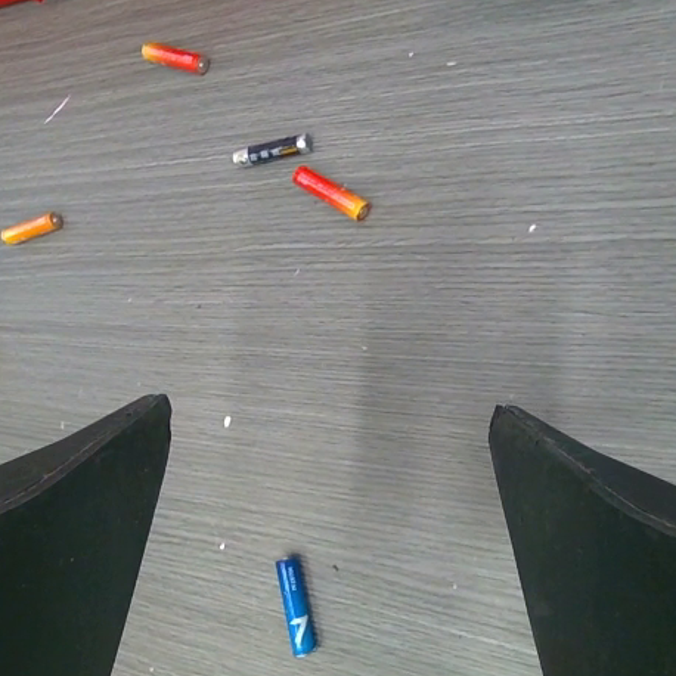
[request] how far is the blue battery located at 288,568 off the gripper centerline, left or right? Report lengths in cm. Number only. Count right as positive.
[reply] -2.0
[request] Tell me the sideways offset of the slim orange battery located at 315,182 relative to the end effector. Report lengths in cm. Number only. Positive means right.
[reply] -1.0
